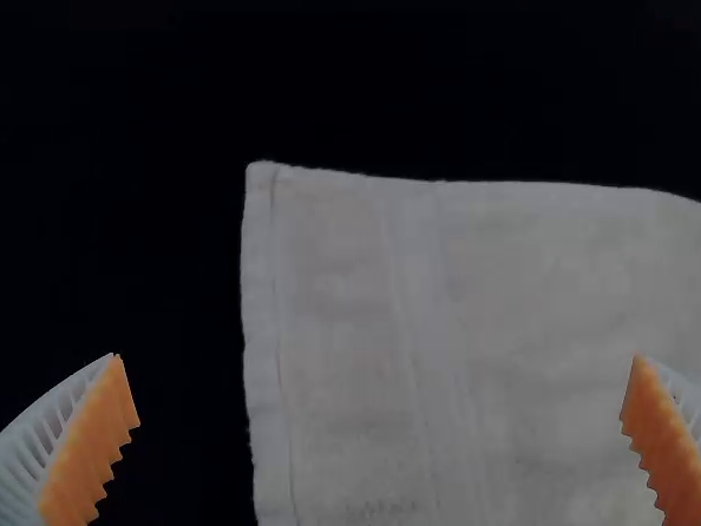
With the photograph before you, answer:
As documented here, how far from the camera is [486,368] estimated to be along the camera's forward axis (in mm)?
263

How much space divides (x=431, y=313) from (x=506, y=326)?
0.116 feet

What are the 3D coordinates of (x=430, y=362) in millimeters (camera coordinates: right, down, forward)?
(32, 40, 257)

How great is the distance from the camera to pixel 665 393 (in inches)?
4.21

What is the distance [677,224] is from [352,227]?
20.4cm

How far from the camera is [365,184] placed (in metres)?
0.296

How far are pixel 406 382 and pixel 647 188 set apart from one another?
21.0 cm

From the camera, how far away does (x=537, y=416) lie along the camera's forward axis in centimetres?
25.7

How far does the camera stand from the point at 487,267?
0.951ft

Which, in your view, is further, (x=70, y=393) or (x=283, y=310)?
(x=283, y=310)

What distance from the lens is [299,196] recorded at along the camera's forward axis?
283 mm

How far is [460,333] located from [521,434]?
0.165 feet

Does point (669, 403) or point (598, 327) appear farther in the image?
point (598, 327)

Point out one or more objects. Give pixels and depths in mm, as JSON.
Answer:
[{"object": "towel", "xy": [353, 327], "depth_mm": 257}]

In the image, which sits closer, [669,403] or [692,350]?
[669,403]

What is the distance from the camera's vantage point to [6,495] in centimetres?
8.1

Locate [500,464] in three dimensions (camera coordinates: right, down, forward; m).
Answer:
(0.059, 0.080, 0.242)

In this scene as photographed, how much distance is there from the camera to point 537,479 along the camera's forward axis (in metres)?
0.242
